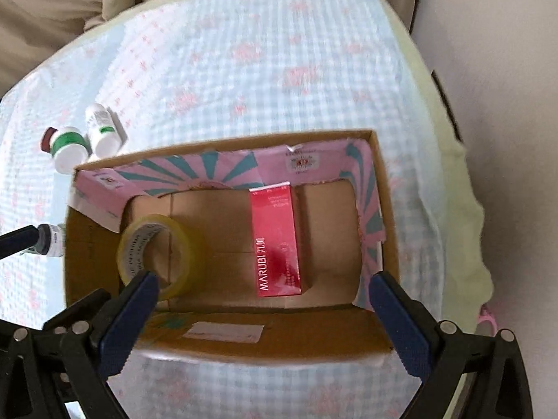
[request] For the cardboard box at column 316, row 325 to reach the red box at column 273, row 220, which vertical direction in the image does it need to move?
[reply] up
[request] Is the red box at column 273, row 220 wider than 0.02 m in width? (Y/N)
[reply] Y
